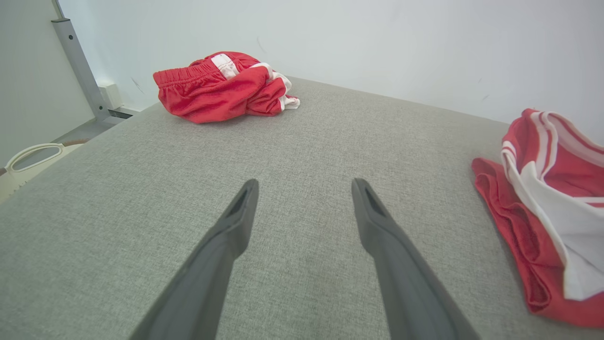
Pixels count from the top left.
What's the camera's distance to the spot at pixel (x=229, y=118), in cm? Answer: 26.8 centimeters
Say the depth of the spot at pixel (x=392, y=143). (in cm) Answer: 27.5 centimeters
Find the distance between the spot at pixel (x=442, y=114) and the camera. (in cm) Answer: 37.6 centimeters
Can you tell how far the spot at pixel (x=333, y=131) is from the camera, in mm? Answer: 285 millimeters
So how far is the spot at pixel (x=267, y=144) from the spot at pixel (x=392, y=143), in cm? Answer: 14.9 centimeters
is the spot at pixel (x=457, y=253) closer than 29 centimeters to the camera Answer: Yes
